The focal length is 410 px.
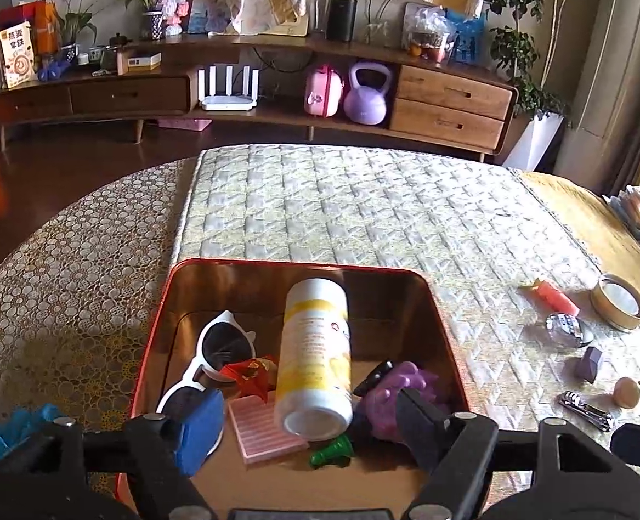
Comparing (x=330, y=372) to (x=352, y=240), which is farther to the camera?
(x=352, y=240)

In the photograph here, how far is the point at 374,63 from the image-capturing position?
60.17 inches

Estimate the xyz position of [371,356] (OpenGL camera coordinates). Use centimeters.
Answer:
(3.8, -7.1, -29.7)

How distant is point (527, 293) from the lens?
39.2 cm

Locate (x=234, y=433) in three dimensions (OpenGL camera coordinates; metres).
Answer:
(-0.052, -0.104, -0.230)

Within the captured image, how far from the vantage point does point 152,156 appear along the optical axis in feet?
5.197

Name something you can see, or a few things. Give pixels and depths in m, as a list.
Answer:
- purple block (589,365): 0.300 m
- round gold tin (619,305): 0.370 m
- purple spiky toy (381,408): 0.220 m
- red tin (156,327): 0.226 m
- white-and-yellow bottle (315,349): 0.237 m
- pink stick (554,297): 0.374 m

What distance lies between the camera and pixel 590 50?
1.415 metres

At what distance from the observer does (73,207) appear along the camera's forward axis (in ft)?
1.421

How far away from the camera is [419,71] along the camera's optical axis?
1.483 m

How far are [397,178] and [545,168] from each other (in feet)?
5.423

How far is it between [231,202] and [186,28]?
1.608 meters

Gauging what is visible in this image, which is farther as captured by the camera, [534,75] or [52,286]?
[534,75]

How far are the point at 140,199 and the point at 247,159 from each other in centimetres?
14.6

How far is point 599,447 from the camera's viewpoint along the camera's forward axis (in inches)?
2.73

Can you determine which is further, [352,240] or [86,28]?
[86,28]

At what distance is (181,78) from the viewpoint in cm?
149.7

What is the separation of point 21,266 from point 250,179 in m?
0.283
